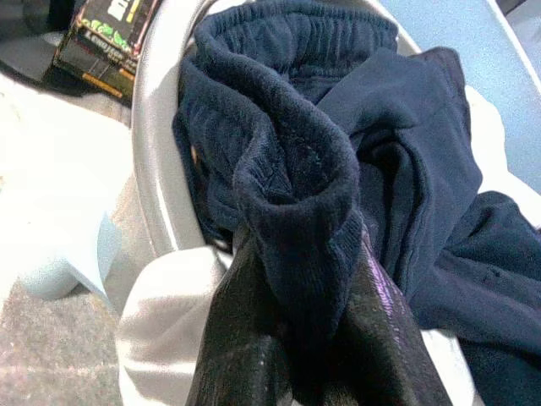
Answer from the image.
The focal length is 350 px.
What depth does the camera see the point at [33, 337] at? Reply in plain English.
The depth is 52.0 centimeters.
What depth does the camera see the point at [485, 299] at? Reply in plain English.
The depth is 14.1 centimeters.
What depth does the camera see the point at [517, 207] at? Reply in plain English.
The depth is 19.9 centimeters.
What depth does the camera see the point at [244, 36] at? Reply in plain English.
The depth is 15.7 centimeters.
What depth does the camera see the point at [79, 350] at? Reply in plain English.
The depth is 54.9 centimeters.
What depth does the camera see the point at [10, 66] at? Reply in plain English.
The depth is 62.0 centimeters.
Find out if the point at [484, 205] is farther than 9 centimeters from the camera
yes
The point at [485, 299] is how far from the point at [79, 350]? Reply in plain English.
Looks like 60.7 centimeters.
